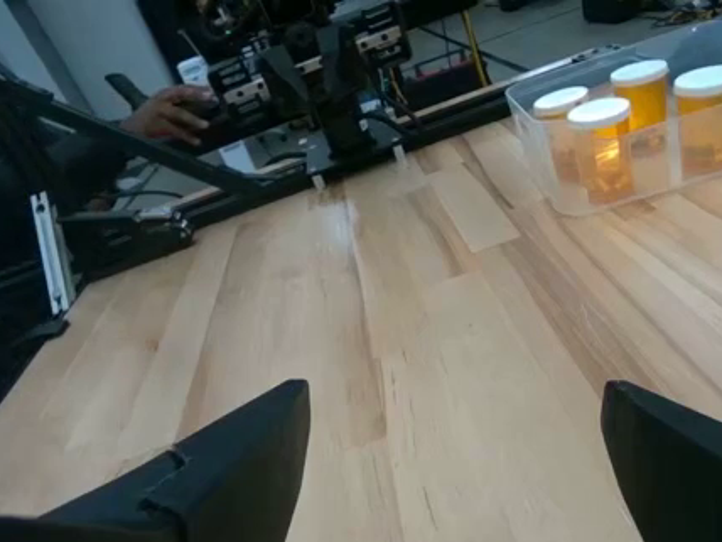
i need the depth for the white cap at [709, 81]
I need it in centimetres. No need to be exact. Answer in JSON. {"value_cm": 39}
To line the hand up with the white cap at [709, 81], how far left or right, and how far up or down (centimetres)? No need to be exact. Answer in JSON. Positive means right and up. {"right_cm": 20, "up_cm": 7}
